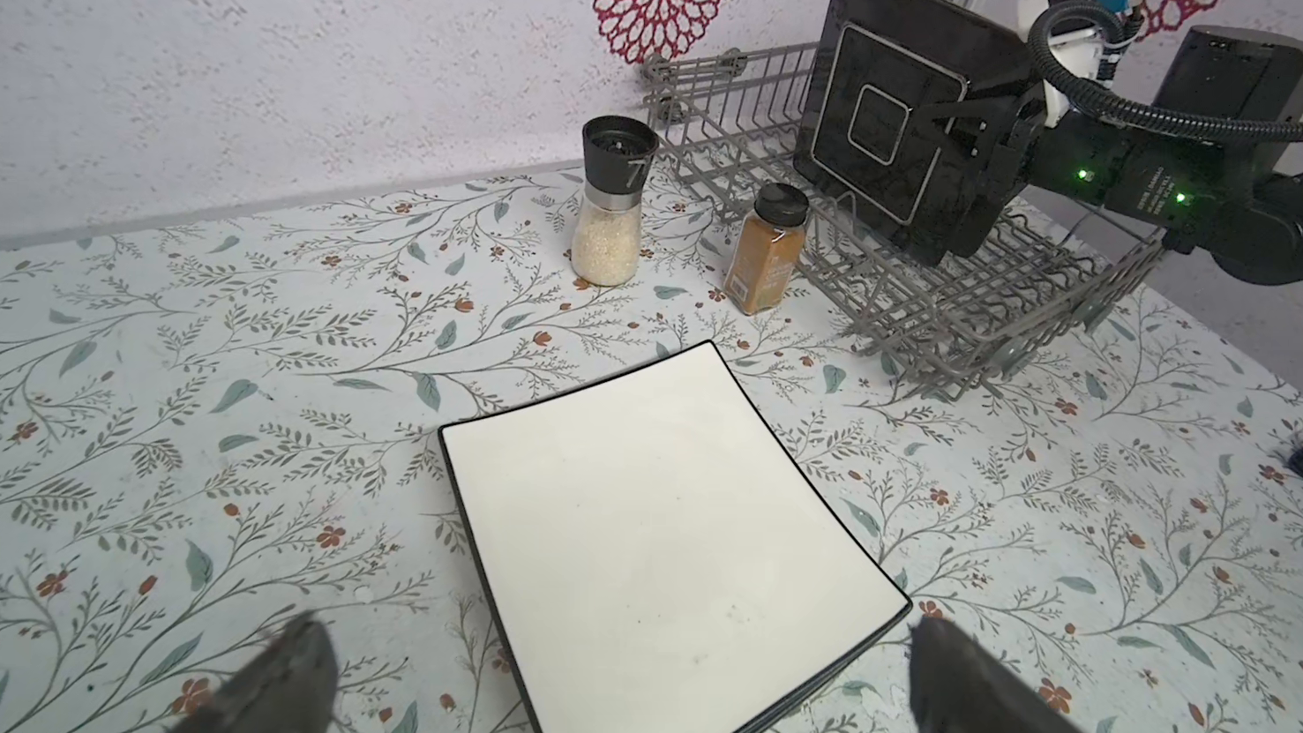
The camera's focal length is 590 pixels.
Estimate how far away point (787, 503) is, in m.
0.392
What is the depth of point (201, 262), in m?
0.501
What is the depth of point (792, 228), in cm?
48.8
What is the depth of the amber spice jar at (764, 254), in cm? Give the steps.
Physical span ~ 11.2 cm
Edge pixels: (743, 310), (792, 186)
Span in pixels = sqrt((792 - 743)**2 + (310 - 186)**2) = 133 px
Distance = focal length * physical span / span in pixels = 590 * 11.2 / 133 = 49.7 cm
